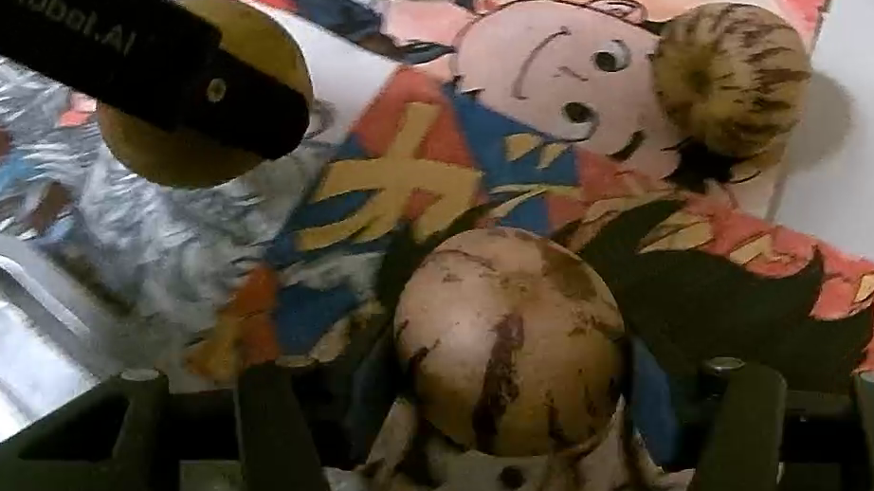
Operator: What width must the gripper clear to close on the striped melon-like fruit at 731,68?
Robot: Close to 5.0 centimetres.
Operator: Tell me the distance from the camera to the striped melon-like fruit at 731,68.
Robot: Depth: 20.7 centimetres.
